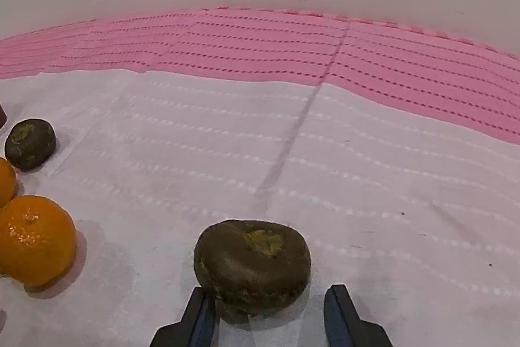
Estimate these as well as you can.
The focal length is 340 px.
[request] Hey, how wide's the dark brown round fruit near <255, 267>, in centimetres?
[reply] about 4.0 centimetres
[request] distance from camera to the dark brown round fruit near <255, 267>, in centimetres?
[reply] about 10.7 centimetres
